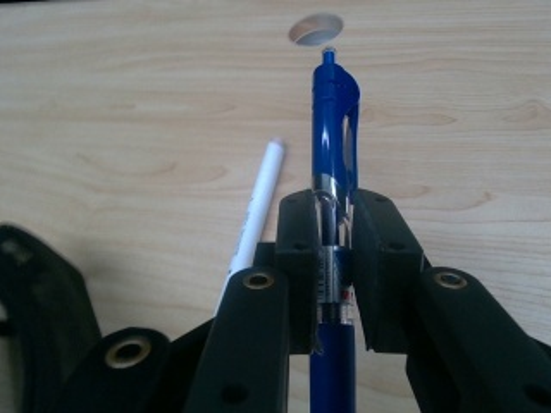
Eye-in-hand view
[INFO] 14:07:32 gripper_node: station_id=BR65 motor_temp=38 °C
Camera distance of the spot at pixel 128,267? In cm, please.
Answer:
That's 23.9 centimeters.
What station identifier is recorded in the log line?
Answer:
Station BR65
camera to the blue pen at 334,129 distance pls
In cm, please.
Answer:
11.0 centimeters, roughly.
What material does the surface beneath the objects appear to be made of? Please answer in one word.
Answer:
Wood
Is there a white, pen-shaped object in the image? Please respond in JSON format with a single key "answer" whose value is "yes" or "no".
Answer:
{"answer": "yes"}
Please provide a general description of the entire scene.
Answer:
A black gripper is positioned around a blue pen with a clip and a transparent section, above a light wood-grain surface. A slender white pen-like object lies to the left of the blue pen, partly hidden by the gripper. A round feature resembling a hole is visible near the top of the image.
